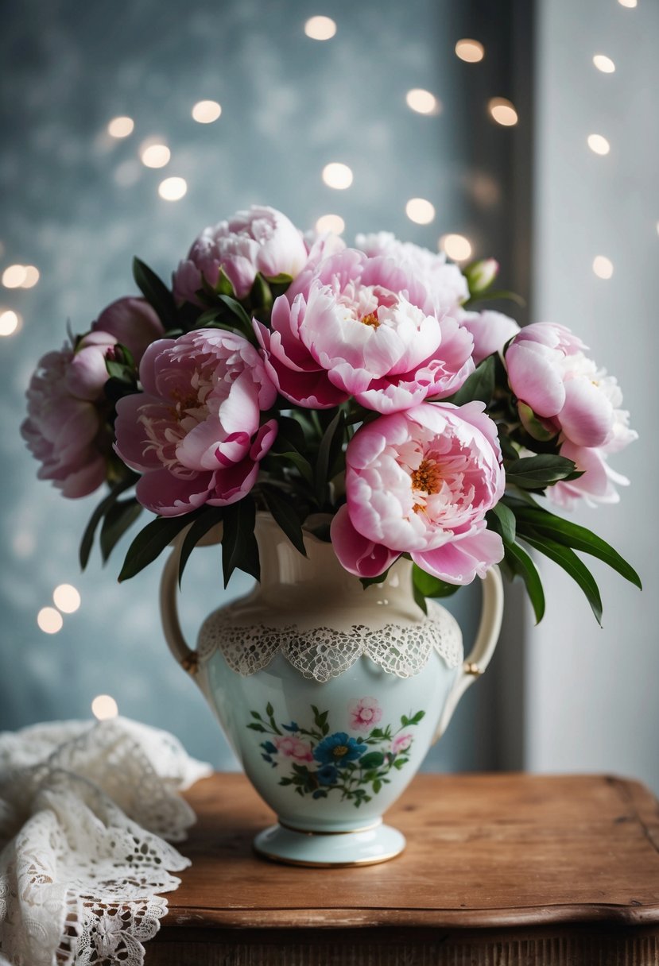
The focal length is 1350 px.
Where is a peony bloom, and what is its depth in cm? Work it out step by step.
Position in the image: (362, 338)
Edges: (254, 326), (470, 349)
Size in pixels = √((470 − 254)² + (349 − 326)²) = 217 px
True size ≈ 12.9 cm
Depth = focal length × true size / size in pixels = 1350 × 12.9 / 217 = 80.3 cm
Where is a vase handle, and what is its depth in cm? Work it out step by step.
Position in the image: (479, 645)
Edges: (433, 742), (501, 576)
Size in pixels = √((501 − 433)² + (742 − 576)²) = 179 px
True size ≈ 12.6 cm
Depth = focal length × true size / size in pixels = 1350 × 12.6 / 179 = 95.0 cm
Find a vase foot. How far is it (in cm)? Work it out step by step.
Position in the image: (330, 846)
Edges: (254, 846), (403, 846)
Size in pixels = 403 − 254 = 149 px
True size ≈ 10.1 cm
Depth = focal length × true size / size in pixels = 1350 × 10.1 / 149 = 91.5 cm
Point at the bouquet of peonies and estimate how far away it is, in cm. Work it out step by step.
Position in the image: (331, 415)
Edges: (36, 371), (622, 448)
Size in pixels = √((622 − 36)² + (448 − 371)²) = 591 px
True size ≈ 36.4 cm
Depth = focal length × true size / size in pixels = 1350 × 36.4 / 591 = 83.1 cm
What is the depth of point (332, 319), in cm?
78.2
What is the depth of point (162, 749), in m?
1.065
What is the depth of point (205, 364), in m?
0.808
